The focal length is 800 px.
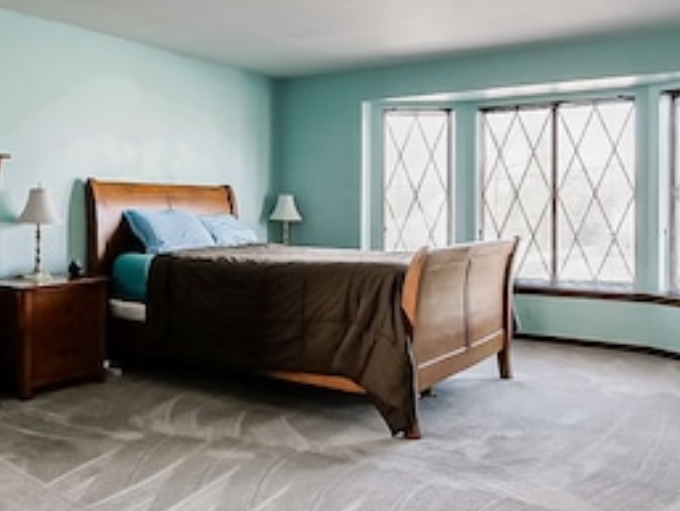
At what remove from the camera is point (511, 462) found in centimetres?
371

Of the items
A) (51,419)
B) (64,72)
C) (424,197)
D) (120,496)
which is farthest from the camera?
(424,197)

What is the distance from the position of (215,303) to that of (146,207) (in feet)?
4.38

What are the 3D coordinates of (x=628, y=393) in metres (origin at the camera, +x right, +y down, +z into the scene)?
(1.66, 0.83, 5.21)

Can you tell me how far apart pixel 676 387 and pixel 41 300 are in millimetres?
3935

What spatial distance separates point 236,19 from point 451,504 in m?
3.38

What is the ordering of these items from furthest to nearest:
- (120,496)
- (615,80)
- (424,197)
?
(424,197) > (615,80) > (120,496)

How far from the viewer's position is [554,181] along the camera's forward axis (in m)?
7.15

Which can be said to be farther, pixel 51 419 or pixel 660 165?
pixel 660 165

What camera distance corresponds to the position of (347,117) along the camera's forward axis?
286 inches

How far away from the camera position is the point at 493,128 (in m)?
7.35

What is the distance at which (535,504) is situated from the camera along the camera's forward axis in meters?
3.19

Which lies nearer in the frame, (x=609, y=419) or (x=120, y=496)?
(x=120, y=496)

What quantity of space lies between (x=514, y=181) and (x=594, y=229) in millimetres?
752

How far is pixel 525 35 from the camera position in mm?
5962

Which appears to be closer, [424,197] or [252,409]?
[252,409]

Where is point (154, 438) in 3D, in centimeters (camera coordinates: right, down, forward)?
(-91, 89, 375)

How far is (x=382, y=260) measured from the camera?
4.47 m

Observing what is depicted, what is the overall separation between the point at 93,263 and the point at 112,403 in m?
1.31

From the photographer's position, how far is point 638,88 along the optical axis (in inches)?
263

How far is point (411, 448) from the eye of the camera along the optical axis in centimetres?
384

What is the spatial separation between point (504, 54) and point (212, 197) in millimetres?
2515

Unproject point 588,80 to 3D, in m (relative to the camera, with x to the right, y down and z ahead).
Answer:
(1.75, -1.29, 6.37)
